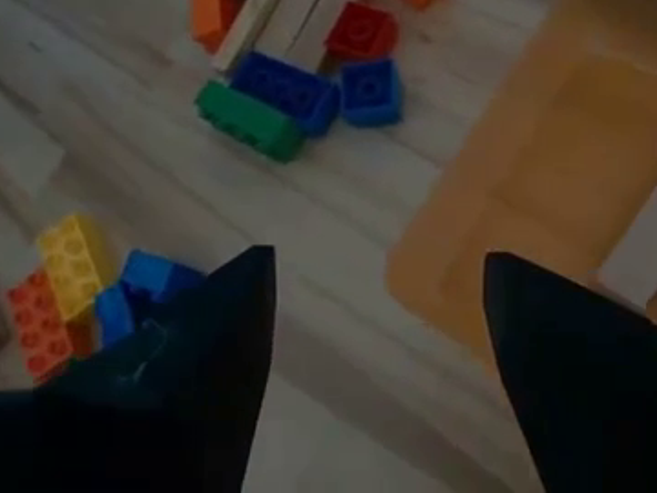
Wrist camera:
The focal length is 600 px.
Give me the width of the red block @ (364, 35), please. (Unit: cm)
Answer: 3.9
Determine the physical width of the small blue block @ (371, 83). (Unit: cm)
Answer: 3.4
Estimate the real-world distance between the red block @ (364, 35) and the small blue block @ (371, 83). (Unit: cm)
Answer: 3.3
